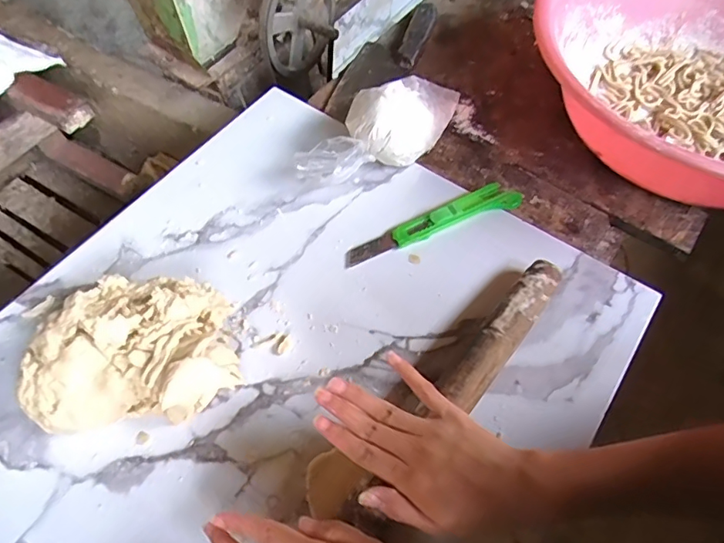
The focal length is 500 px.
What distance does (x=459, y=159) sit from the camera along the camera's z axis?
565mm

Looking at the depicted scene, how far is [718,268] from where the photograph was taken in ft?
4.508

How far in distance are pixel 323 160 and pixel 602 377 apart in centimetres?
34.0

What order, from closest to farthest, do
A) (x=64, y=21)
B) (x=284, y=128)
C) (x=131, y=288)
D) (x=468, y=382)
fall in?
(x=468, y=382) → (x=131, y=288) → (x=284, y=128) → (x=64, y=21)

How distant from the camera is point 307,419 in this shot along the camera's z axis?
42.1 cm

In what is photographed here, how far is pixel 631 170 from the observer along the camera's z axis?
0.484m

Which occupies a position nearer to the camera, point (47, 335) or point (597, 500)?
point (597, 500)

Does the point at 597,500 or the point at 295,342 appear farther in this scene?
the point at 295,342

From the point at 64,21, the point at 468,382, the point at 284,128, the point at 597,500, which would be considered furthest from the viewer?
the point at 64,21

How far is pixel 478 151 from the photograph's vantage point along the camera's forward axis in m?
0.571

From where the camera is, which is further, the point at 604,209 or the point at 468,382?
the point at 604,209

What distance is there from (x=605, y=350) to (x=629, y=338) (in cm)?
2.7

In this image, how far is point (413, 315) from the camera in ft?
1.517

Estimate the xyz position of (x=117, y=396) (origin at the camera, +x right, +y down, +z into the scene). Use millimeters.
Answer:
(-190, 98, 411)

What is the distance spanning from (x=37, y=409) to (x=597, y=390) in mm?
451

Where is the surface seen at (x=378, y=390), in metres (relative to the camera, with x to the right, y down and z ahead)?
(0.015, 0.103, 0.432)

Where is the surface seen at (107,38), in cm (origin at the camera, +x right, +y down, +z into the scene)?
(-72.1, -66.4, 149.7)

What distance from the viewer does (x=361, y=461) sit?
1.166 feet

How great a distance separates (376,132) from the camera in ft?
1.646

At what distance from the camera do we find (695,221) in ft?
1.663

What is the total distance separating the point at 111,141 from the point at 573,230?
1003 millimetres

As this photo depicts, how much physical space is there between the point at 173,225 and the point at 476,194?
1.028ft

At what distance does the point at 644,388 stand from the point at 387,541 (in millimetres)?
1663
